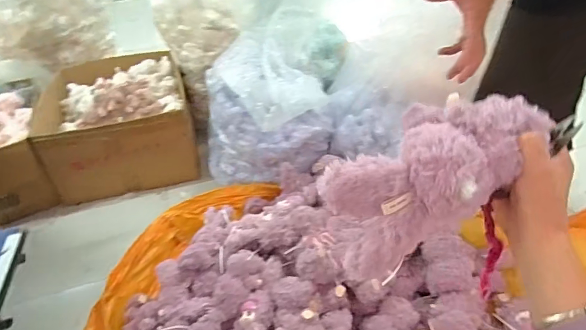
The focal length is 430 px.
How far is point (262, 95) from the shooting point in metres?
1.133

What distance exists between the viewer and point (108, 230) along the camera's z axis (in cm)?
143.6

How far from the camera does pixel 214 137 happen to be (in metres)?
1.424

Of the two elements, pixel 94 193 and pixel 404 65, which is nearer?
pixel 404 65

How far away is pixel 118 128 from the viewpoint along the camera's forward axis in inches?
56.89

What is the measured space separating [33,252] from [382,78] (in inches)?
46.91

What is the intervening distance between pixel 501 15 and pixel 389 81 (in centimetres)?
35.8

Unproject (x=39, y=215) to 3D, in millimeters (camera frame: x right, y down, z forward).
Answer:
(-823, 165, 1401)

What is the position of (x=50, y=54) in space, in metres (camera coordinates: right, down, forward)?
(-1.020, -0.466, 1.816)

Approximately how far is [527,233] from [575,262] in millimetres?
48

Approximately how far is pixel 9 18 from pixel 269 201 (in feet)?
4.406

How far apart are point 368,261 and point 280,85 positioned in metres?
0.802

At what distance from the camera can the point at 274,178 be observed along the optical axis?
1324 millimetres

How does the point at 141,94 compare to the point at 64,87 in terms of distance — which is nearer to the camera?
the point at 141,94

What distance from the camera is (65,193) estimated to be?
149.3 centimetres

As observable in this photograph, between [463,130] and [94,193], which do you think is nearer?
[463,130]

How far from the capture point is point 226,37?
58.95 inches

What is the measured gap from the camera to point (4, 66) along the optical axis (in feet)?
5.809

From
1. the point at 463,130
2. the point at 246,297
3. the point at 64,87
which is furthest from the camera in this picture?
the point at 64,87

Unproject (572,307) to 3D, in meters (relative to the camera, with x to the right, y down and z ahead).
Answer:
(0.247, 0.126, 0.382)

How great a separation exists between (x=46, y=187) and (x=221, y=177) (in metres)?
0.626

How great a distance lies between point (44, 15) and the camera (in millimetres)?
1751

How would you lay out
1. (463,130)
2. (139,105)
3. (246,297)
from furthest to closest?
(139,105)
(246,297)
(463,130)
